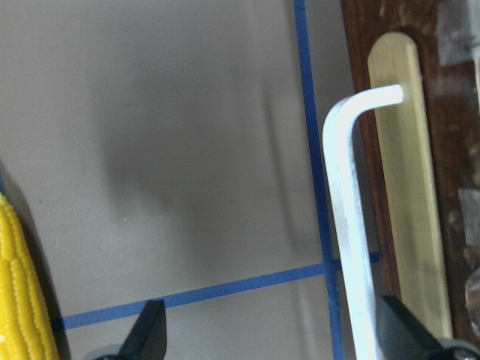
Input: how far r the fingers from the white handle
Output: 9.0 cm
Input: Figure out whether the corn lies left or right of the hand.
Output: left
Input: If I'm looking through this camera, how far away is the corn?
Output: 21.7 cm
